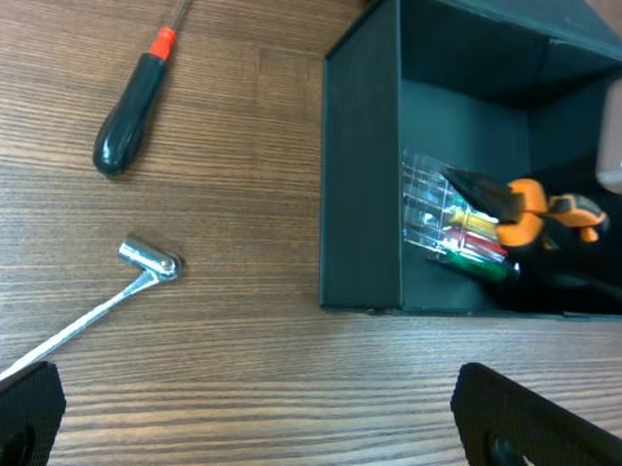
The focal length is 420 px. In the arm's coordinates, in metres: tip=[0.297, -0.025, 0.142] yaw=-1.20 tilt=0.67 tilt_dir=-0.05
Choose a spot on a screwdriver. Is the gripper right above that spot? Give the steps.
Screwdriver: at (121, 135)
Going straight down, the gripper lands at: (176, 331)
Offset right in the picture ≈ -0.036 m
Offset up in the picture ≈ 0.106 m
Picture right, in the arm's axes = (cos(yaw), sin(yaw)) = (cos(-1.20), sin(-1.20)) = (0.362, -0.932)
Picture up, in the arm's axes = (-sin(yaw), cos(yaw)) = (0.932, 0.362)
Move = offset right × picture right + offset up × picture up = -0.036 × (0.362, -0.932) + 0.106 × (0.932, 0.362) = (0.086, 0.072) m
Goal = tip + move = (0.297, -0.025) + (0.086, 0.072) = (0.383, 0.047) m
Length of the move = √(0.086² + 0.072²) = 0.112 m
Lined up (within 0.02 m)? 0.112 ≥ 0.02, so no
